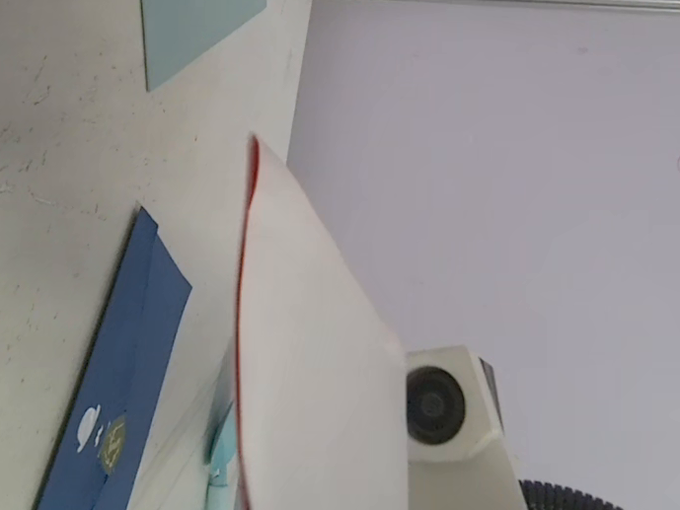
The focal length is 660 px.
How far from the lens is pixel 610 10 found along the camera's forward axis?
726mm

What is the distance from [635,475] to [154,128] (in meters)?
0.553

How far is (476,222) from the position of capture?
2.357 feet

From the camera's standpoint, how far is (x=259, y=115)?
0.563 metres

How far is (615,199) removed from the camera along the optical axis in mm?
706

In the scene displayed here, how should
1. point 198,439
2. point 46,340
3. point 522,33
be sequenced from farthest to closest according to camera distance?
point 522,33
point 198,439
point 46,340

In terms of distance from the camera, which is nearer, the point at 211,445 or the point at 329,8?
the point at 211,445

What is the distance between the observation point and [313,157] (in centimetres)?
74.4

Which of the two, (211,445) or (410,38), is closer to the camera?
(211,445)

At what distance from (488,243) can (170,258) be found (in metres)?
0.401

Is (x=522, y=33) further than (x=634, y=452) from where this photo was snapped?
Yes

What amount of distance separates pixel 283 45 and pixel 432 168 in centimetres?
21.4

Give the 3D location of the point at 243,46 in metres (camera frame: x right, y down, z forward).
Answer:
(-0.076, -0.150, 0.493)

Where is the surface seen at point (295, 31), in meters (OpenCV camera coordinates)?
(-0.047, -0.211, 0.647)

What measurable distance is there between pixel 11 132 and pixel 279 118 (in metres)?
0.402

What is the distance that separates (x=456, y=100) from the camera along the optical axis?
735mm

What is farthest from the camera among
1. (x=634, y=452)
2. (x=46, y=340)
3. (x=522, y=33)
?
(x=522, y=33)

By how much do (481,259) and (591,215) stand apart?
11.6 cm

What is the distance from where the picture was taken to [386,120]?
74.0 cm

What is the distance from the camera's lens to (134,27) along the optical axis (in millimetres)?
323

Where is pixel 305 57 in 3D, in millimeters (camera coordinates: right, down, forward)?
(-43, -216, 756)

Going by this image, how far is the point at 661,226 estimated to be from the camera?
27.53 inches

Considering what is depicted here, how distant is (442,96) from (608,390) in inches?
12.63
